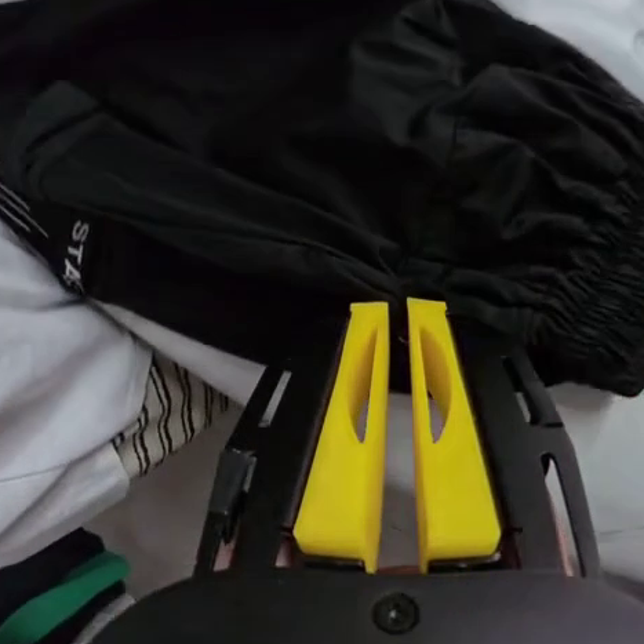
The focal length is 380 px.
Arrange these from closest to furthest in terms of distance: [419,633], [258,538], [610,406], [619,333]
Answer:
[419,633]
[258,538]
[619,333]
[610,406]

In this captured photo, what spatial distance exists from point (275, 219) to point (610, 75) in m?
0.204

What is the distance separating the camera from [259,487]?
0.070m

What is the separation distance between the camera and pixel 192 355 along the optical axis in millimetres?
253

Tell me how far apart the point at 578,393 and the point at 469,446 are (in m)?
0.160

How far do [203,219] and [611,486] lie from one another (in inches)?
11.07

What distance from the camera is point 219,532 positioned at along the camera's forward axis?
2.56 inches

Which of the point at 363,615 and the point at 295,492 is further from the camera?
the point at 295,492

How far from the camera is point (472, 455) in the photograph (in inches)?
2.70

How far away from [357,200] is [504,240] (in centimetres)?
7.2

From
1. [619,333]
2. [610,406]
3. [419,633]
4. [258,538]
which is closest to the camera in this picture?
[419,633]

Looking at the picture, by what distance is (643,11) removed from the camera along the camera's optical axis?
137 millimetres

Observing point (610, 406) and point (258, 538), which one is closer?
point (258, 538)

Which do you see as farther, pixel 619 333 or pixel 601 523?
pixel 601 523

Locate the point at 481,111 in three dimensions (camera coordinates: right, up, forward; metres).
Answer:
(0.075, 0.103, 0.160)

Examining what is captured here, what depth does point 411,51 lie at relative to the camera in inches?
6.71

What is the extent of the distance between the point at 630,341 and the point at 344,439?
0.146 m

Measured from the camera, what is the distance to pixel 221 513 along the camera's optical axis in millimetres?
67

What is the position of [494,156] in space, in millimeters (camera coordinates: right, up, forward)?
(79, 78, 158)

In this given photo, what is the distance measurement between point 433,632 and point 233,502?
43 millimetres

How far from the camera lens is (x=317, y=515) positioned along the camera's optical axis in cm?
6.4

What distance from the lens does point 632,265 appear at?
0.139 m

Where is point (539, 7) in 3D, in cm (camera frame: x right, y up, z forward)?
(12.3, 19.0, 15.9)
